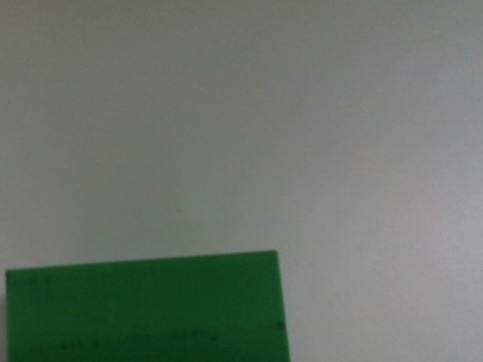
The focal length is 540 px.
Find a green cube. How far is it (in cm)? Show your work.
Pixel: (150, 344)
Edge pixels: (9, 343), (287, 339)
Apparent span = √((287 − 9)² + (343 − 339)²) = 278 px
Physical span ≈ 4.7 cm
Distance from the camera = focal length × physical span ÷ apparent span = 540 × 4.7 ÷ 278 = 9.1 cm
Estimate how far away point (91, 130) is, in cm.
16.2
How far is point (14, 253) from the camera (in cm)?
15.8
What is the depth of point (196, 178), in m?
0.161
